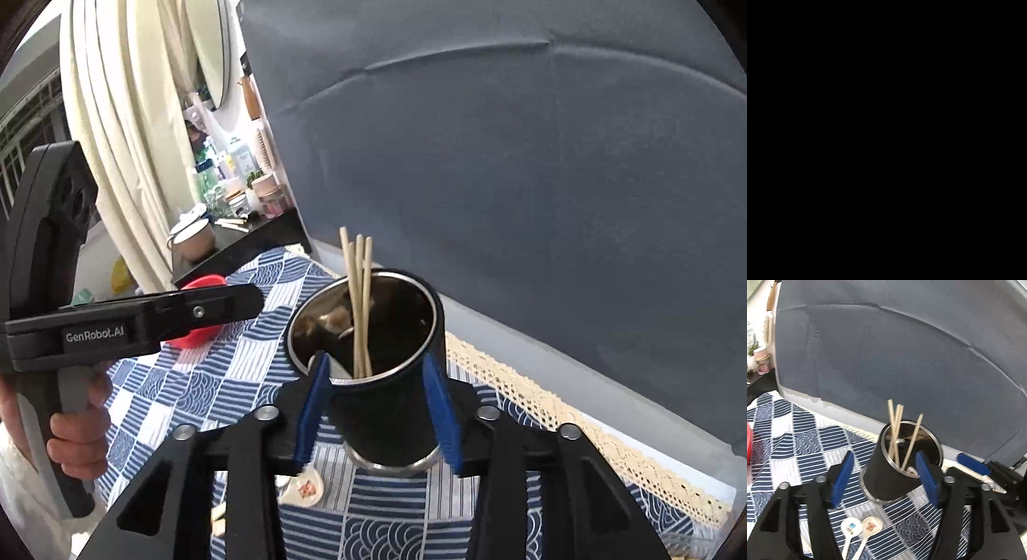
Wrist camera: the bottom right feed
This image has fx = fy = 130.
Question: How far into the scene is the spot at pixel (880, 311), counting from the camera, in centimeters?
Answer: Around 20.5 centimeters

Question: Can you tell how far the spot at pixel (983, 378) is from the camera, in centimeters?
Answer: Around 24.5 centimeters

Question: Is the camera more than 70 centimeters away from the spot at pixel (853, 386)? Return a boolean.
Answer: False

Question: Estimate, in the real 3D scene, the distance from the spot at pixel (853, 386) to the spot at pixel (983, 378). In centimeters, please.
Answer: Around 34.0 centimeters

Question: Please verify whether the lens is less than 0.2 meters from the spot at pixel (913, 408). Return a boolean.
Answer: False

